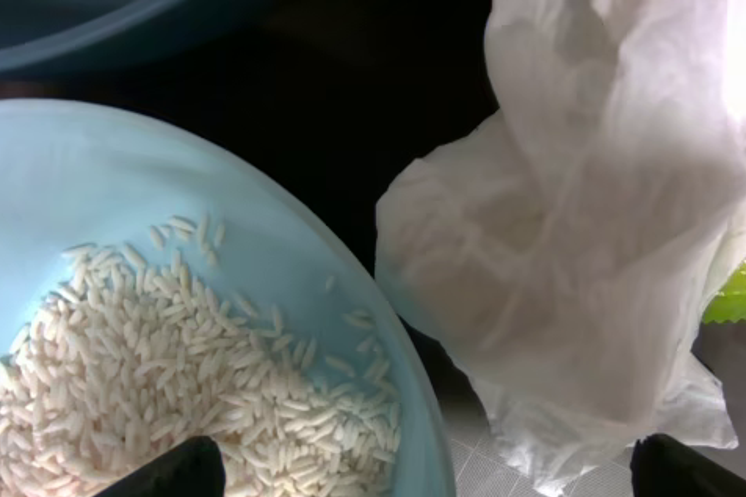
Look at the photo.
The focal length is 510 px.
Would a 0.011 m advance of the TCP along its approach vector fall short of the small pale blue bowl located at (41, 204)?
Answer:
yes
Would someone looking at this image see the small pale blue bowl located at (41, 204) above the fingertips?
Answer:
Yes.
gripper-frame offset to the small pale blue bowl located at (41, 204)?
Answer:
Shift 7.3 cm to the left, 4.4 cm up and 2.2 cm forward.
